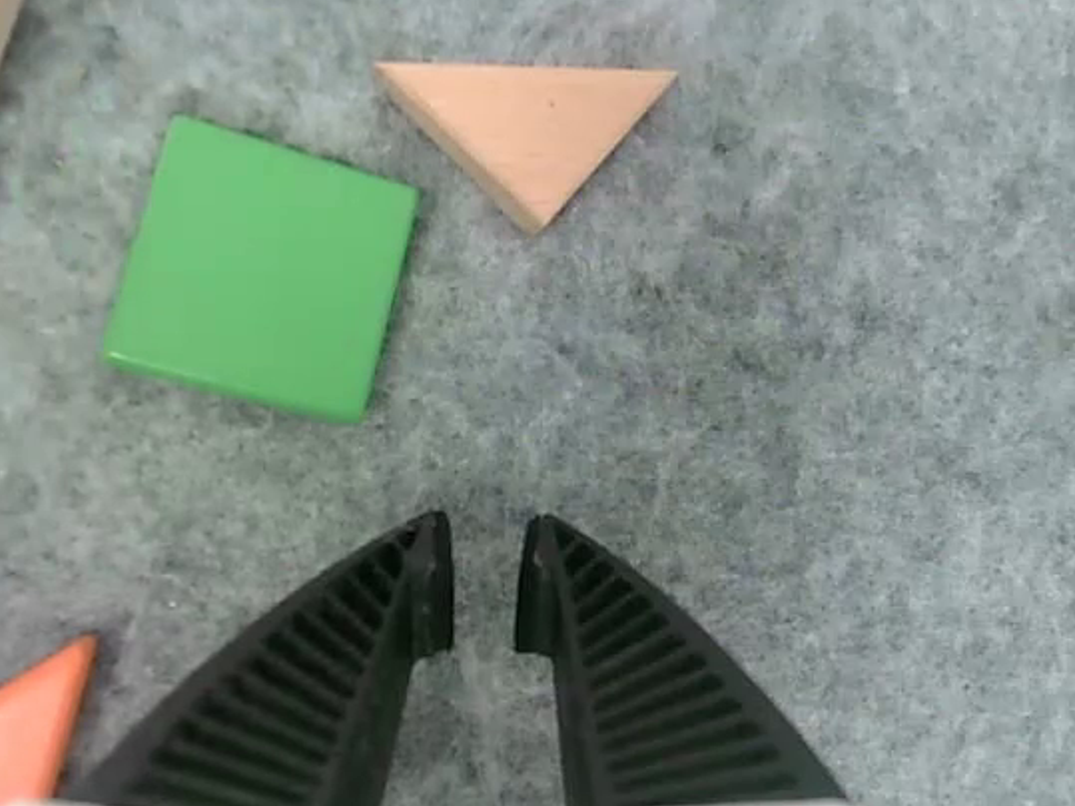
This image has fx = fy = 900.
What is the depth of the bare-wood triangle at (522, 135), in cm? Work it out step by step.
Physical span ≈ 2.3 cm
Edges: (520, 226), (525, 66)
Apparent span = √((525 − 520)² + (226 − 66)²) = 160 px
Depth = focal length × physical span ÷ apparent span = 900 × 2.3 ÷ 160 = 12.9 cm
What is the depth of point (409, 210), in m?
0.127
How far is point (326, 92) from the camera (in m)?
0.132
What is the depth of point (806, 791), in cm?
8.1
